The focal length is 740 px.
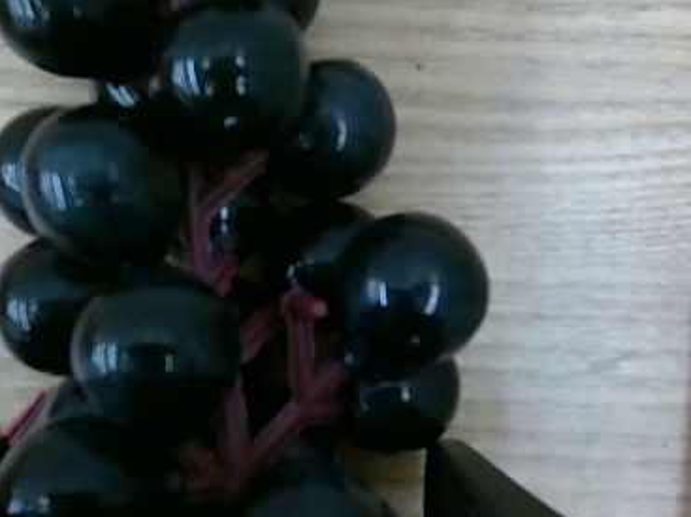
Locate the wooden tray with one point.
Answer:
(601, 100)

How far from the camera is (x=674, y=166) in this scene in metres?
0.132

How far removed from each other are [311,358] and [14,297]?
0.043 metres

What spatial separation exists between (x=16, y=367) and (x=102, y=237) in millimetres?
54

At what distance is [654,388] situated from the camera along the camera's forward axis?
0.135 metres

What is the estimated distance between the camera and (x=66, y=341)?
0.329ft

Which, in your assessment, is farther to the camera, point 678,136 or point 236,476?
point 678,136

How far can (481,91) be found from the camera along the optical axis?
130 millimetres

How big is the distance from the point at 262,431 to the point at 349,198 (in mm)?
47

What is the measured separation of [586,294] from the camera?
0.437 ft

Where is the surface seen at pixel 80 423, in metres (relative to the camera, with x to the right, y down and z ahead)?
(-0.033, 0.021, 0.088)

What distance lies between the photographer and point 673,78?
131 mm

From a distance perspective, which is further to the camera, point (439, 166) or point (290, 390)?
point (439, 166)

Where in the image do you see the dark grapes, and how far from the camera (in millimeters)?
(208, 288), 92 millimeters

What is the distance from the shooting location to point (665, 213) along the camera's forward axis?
0.133m

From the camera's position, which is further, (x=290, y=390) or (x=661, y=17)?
(x=661, y=17)

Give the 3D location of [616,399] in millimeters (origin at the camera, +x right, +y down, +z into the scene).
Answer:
(49, 26, 135)

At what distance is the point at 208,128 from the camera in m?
0.092

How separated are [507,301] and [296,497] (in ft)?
0.207
